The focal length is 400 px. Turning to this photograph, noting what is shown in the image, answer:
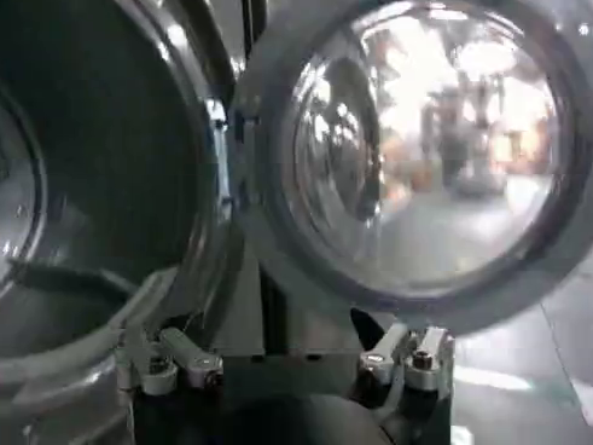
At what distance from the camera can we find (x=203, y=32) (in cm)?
52.6

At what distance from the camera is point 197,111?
0.55 m

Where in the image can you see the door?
(437,157)

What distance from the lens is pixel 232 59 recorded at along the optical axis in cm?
56.9

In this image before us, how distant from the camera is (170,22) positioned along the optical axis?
1.612 ft
